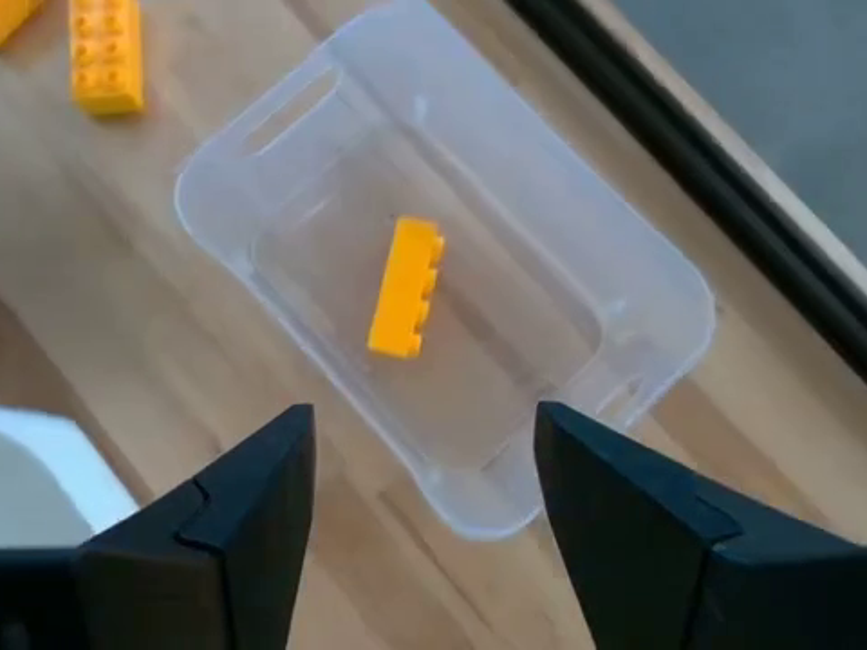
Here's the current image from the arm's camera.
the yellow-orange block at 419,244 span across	2.5 cm
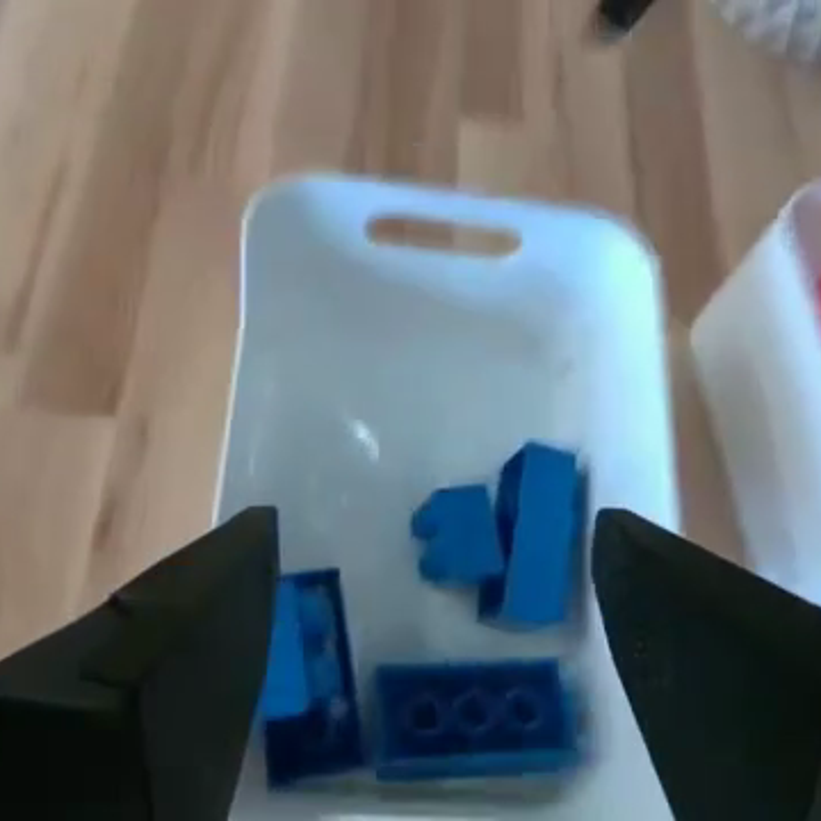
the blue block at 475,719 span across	3.5 cm
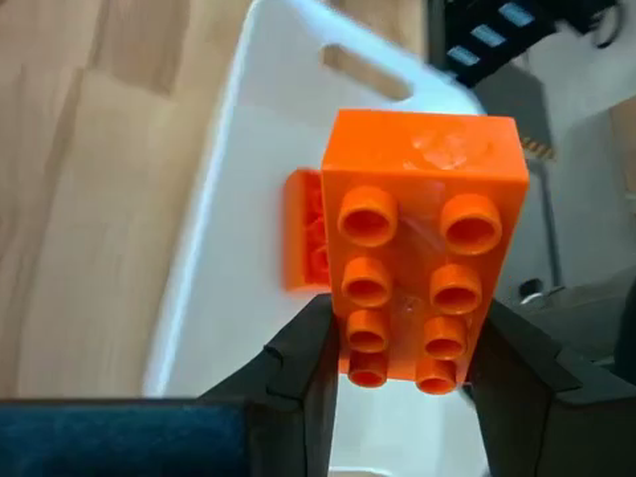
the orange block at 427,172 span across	3.1 cm
